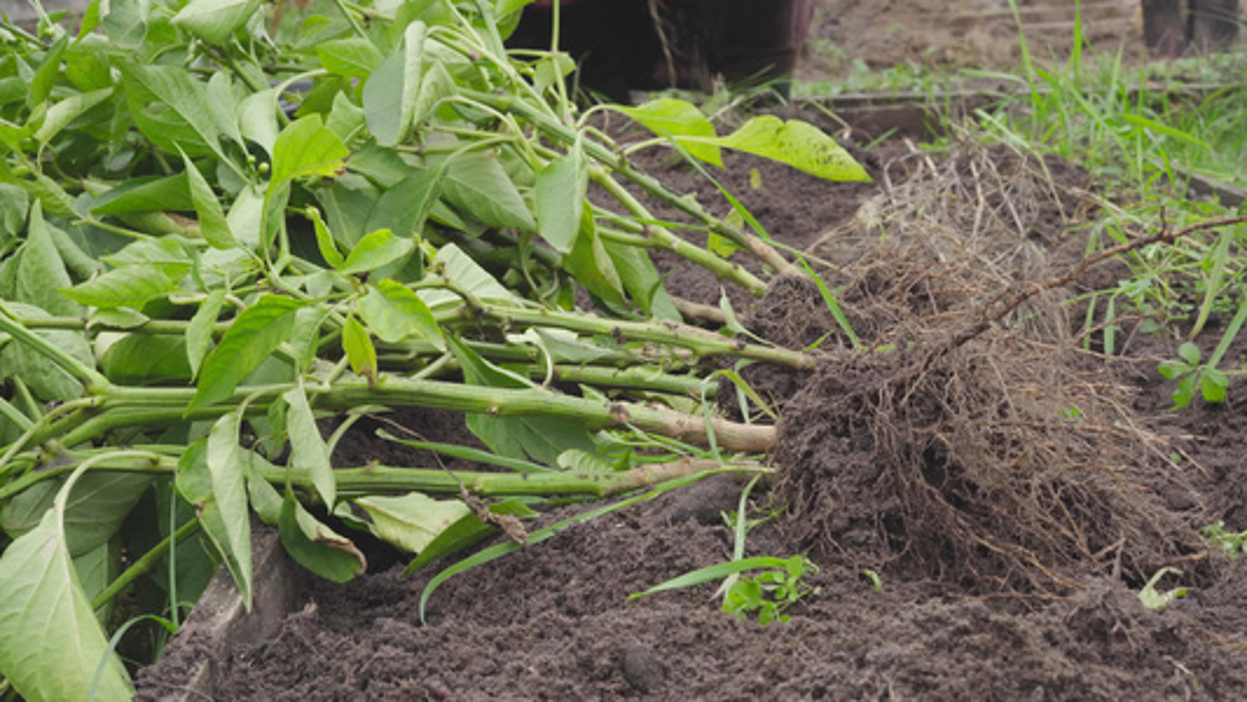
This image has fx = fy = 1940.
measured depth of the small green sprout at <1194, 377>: 118.3 cm
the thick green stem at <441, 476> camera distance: 97.9 cm
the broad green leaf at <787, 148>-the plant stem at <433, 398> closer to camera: the plant stem
